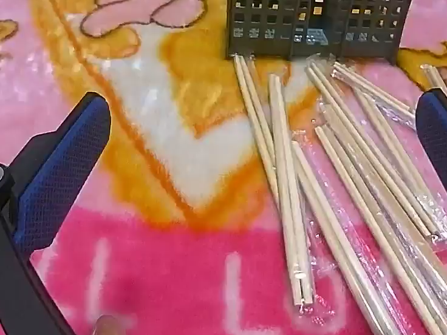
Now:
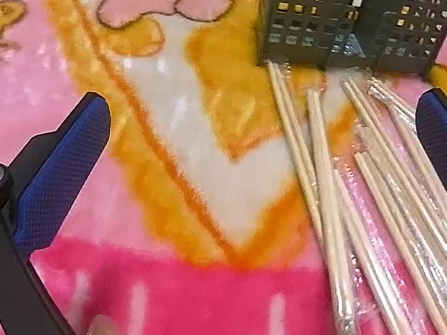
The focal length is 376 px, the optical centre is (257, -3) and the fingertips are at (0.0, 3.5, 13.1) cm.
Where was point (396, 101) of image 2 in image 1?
[361, 82]
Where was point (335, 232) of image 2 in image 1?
[291, 195]
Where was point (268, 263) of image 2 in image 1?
[226, 224]
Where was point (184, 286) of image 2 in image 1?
[144, 245]
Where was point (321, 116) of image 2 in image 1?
[281, 96]
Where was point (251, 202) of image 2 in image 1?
[212, 171]
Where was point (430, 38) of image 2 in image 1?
[391, 21]
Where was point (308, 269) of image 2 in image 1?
[265, 230]
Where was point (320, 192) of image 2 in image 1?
[278, 160]
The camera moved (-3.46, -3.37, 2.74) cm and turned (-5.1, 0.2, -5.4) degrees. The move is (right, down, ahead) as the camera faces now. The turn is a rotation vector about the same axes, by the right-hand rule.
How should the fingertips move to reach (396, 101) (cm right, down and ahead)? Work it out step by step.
Same point in image 1: (361, 82)
Lens distortion: too large to triangulate
Depth by eye: about 28.8 cm
Right of the camera: about 11.6 cm
Down from the camera: about 8.7 cm
Offset = (right, down, depth) - fingertips = (11.6, 8.7, 28.8) - (0.0, 3.5, 13.1) = (11.6, 5.2, 15.7) cm
Between the fingers? no
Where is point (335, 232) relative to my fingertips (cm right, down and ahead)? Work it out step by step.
Same point in image 1: (291, 195)
Lens distortion: too large to triangulate
Depth by eye: about 17.6 cm
Right of the camera: about 4.4 cm
Down from the camera: about 13.2 cm
Offset = (right, down, depth) - fingertips = (4.4, 13.2, 17.6) - (0.0, 3.5, 13.1) = (4.4, 9.7, 4.5) cm
Between the fingers? no
